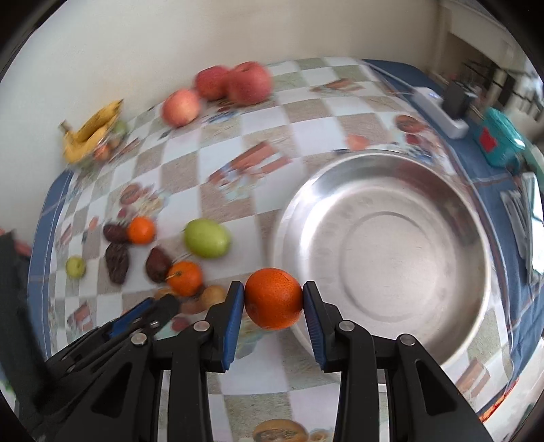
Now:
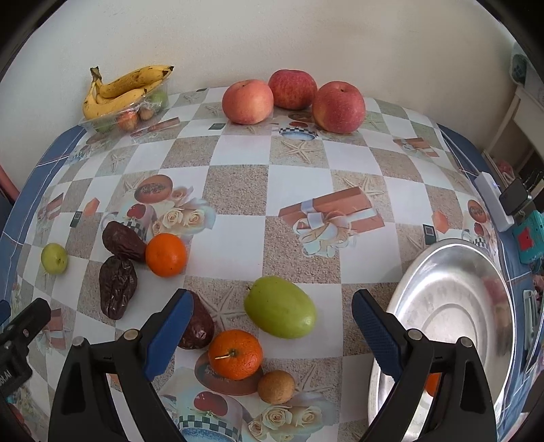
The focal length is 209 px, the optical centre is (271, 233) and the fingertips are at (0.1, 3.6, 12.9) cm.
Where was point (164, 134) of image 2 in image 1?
[130, 154]
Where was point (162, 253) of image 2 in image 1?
[136, 228]
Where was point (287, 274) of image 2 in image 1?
[217, 218]
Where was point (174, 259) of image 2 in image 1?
[145, 230]
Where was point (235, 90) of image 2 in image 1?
[166, 104]
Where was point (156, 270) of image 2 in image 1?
[136, 241]
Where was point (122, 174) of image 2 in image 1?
[109, 193]
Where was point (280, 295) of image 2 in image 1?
[196, 227]
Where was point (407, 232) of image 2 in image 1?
[316, 160]
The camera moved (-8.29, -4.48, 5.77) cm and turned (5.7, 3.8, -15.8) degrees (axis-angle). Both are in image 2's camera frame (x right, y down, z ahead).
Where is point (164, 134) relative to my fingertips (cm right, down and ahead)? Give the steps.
In image 1: (130, 154)
Lens distortion: too large to triangulate
Estimated depth ≈ 25.0 cm
Right of the camera ≈ -15.6 cm
Down from the camera ≈ -14.5 cm
Offset = (right, down, depth) − fingertips = (-15.6, -14.5, 25.0) − (0.1, 3.6, 12.9) = (-15.7, -18.1, 12.1) cm
Between the fingers? no
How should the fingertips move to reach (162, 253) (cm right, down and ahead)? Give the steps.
In image 1: (136, 228)
Lens distortion: too large to triangulate
Estimated depth ≈ 13.9 cm
Right of the camera ≈ -8.1 cm
Down from the camera ≈ 1.4 cm
Offset = (right, down, depth) − fingertips = (-8.1, 1.4, 13.9) − (0.1, 3.6, 12.9) = (-8.2, -2.2, 1.0) cm
Between the fingers? no
